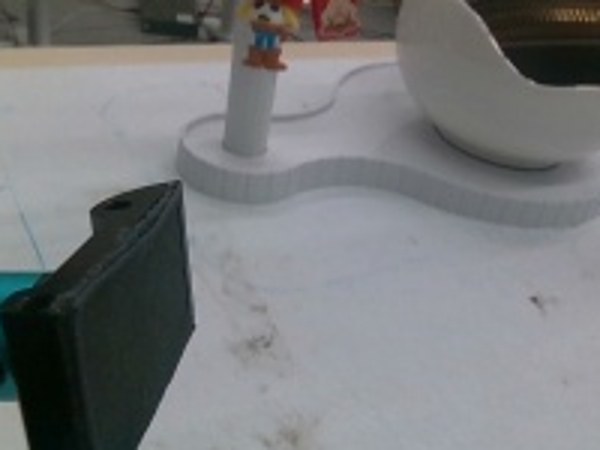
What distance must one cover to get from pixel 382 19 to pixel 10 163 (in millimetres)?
2658

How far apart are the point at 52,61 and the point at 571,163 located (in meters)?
0.295

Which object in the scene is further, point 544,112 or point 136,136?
point 136,136

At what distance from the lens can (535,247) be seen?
0.296 m

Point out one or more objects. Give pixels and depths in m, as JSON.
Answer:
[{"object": "brown zipped pouch", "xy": [559, 25], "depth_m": 0.285}, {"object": "bowl", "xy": [523, 67], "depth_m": 0.285}]

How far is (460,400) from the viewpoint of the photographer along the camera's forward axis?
0.209 metres

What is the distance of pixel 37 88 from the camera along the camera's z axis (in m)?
0.342

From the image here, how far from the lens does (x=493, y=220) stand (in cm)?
30.6

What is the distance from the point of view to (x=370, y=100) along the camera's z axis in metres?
0.369

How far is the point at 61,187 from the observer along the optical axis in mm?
274

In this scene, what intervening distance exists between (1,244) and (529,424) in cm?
19.1

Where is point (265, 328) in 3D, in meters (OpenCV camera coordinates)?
(-0.011, 0.035, 0.224)

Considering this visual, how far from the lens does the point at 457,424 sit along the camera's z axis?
20.1cm

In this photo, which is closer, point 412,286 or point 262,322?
point 262,322

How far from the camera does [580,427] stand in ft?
0.680

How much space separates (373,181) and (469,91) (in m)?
0.062

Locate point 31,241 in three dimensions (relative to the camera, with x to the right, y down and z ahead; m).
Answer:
(-0.095, 0.006, 0.242)

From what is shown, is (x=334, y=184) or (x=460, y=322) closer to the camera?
(x=460, y=322)
